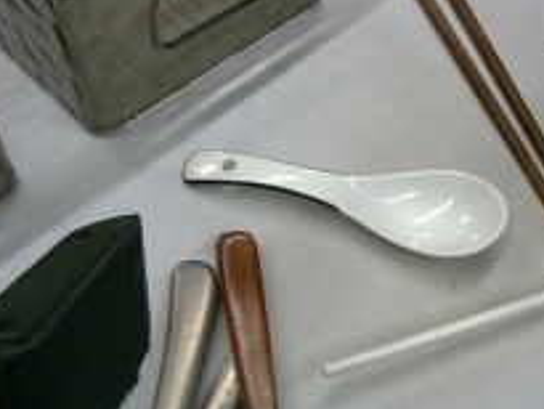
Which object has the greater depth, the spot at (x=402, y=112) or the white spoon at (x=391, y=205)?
spot at (x=402, y=112)

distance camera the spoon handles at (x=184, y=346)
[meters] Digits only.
0.207

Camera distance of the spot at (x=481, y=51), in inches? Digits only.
12.1

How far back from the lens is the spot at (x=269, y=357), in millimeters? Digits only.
204

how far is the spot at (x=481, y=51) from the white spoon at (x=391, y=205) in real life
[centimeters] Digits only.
12.6

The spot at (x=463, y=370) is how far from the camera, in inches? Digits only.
8.5

